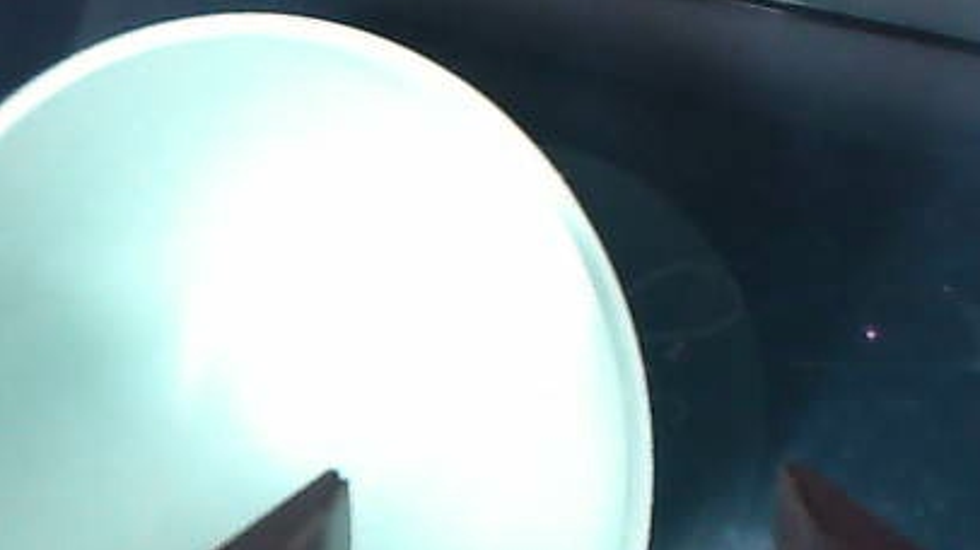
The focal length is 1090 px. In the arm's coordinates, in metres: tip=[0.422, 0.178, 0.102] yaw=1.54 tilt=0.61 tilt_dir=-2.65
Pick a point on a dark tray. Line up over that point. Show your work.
Dark tray: at (954, 240)
Where the gripper would land: (621, 489)
Offset right in the picture ≈ 0.045 m
Offset up in the picture ≈ 0.038 m
Picture right, in the arm's axes = (cos(yaw), sin(yaw)) = (cos(1.54), sin(1.54)) = (0.031, 1.000)
Picture up, in the arm's axes = (-sin(yaw), cos(yaw)) = (-1.000, 0.031)
Move = offset right · picture right + offset up · picture up = 0.045 · (0.031, 1.000) + 0.038 · (-1.000, 0.031) = (-0.037, 0.046) m
New position = tip + move = (0.422, 0.178) + (-0.037, 0.046) = (0.385, 0.224) m
Length of the move = √((-0.037)² + 0.046²) = 0.059 m
Lined up before moving (within 0.02 m)? 0.059 ≥ 0.02, so no
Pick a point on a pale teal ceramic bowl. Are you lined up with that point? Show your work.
Pale teal ceramic bowl: at (245, 252)
Where the gripper would land: (621, 489)
Offset right in the picture ≈ -0.075 m
Offset up in the picture ≈ 0.037 m
Picture right, in the arm's axes = (cos(yaw), sin(yaw)) = (cos(1.54), sin(1.54)) = (0.031, 1.000)
Picture up, in the arm's axes = (-sin(yaw), cos(yaw)) = (-1.000, 0.031)
Move = offset right · picture right + offset up · picture up = -0.075 · (0.031, 1.000) + 0.037 · (-1.000, 0.031) = (-0.039, -0.074) m
New position = tip + move = (0.422, 0.178) + (-0.039, -0.074) = (0.383, 0.104) m
Length of the move = √((-0.039)² + (-0.074)²) = 0.084 m
Lined up (within 0.02 m)? 0.084 ≥ 0.02, so no
